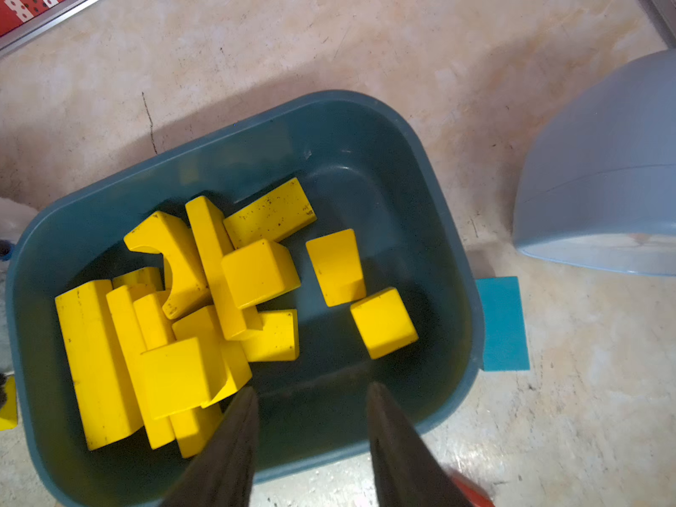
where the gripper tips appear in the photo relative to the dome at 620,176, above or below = below
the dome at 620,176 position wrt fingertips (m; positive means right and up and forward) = +0.121, +0.062, +0.049
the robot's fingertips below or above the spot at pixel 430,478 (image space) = above
